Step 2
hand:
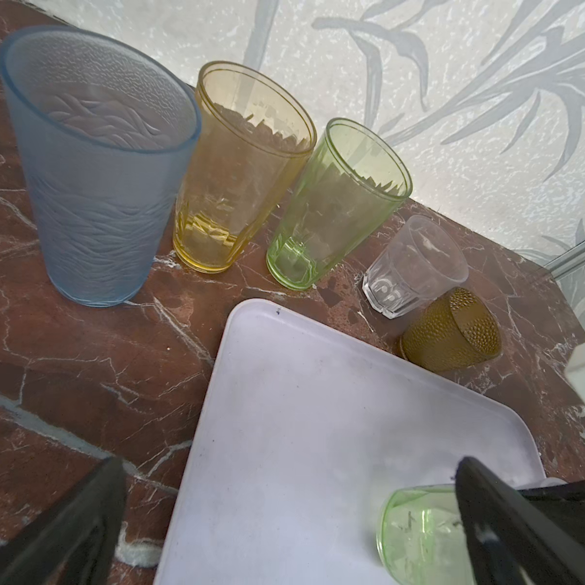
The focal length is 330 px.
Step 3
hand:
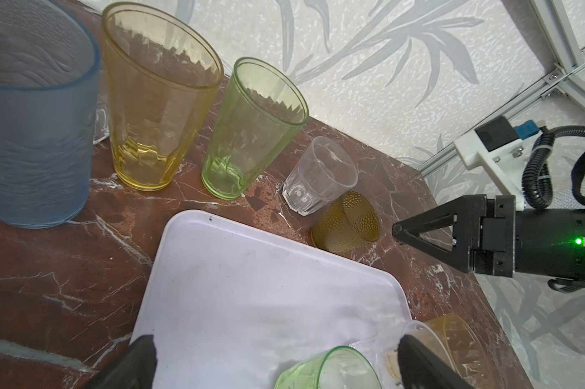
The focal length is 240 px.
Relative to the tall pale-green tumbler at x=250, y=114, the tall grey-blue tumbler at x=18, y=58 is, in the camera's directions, 14.5 centimeters left, 1.4 centimeters up and 5.5 centimeters back.
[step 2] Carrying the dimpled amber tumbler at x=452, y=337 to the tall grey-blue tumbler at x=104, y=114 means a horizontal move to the left in the frame.
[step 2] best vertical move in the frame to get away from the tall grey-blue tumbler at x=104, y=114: down
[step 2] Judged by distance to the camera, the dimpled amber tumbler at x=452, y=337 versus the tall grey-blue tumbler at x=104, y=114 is farther.
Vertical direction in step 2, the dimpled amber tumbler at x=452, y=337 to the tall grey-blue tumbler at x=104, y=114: up.
